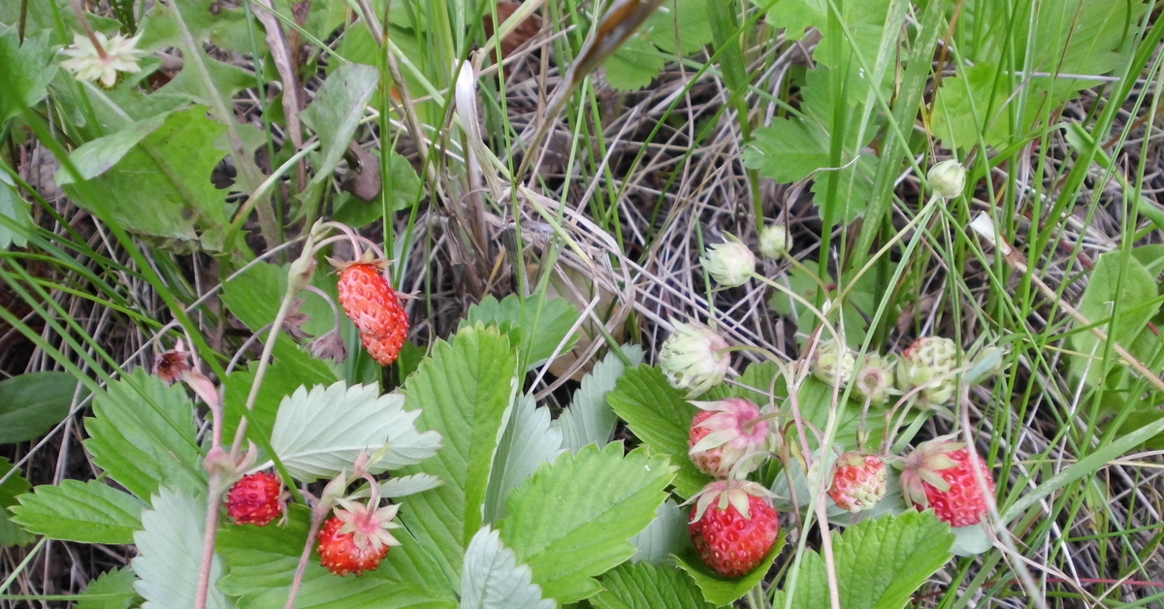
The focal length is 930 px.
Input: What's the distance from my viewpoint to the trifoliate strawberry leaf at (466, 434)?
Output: About 15.0 cm.
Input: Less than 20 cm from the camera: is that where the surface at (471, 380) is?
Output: Yes.
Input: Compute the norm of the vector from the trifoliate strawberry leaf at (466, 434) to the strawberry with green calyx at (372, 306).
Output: About 2.5 cm.
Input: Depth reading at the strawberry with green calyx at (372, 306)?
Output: About 14.8 cm.
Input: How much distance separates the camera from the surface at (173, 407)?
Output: About 16.1 cm.
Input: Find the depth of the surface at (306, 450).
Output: About 14.2 cm.
